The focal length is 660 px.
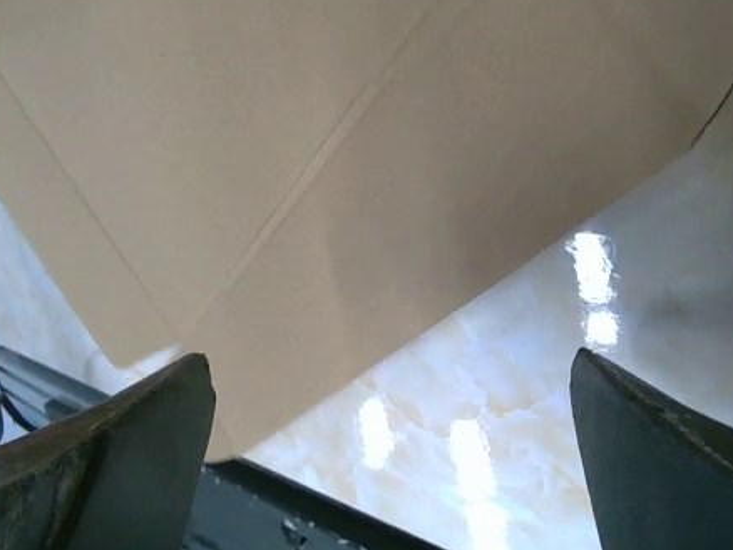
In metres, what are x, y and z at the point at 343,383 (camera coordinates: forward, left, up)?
(0.246, 0.008, -0.041)

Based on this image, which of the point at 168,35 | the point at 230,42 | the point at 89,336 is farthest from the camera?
the point at 89,336

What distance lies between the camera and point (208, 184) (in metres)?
0.261

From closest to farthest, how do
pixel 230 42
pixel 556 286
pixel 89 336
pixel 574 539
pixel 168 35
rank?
pixel 556 286, pixel 574 539, pixel 230 42, pixel 168 35, pixel 89 336

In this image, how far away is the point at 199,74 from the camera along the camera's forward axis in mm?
237

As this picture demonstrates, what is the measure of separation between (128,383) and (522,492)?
306 mm

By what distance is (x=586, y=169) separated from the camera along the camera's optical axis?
143 mm

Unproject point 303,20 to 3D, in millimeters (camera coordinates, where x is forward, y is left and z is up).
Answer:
(192, 18, 74)

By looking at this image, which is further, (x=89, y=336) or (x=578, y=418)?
(x=89, y=336)

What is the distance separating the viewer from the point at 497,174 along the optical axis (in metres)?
0.162

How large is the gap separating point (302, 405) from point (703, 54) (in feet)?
0.667

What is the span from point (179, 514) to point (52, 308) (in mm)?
423

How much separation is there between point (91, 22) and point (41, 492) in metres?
0.247

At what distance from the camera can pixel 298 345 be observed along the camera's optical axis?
25.9 centimetres

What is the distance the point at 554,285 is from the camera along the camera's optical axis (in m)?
0.160

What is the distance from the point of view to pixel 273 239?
0.803ft

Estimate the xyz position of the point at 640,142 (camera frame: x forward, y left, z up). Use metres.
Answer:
(0.132, -0.057, 0.027)

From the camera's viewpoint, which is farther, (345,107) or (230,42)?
(230,42)

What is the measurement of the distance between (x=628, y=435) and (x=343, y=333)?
0.136 metres

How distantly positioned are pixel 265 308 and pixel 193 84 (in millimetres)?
89

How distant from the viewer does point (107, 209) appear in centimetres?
33.3

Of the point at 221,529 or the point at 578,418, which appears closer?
the point at 578,418

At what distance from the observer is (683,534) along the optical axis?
8.8cm
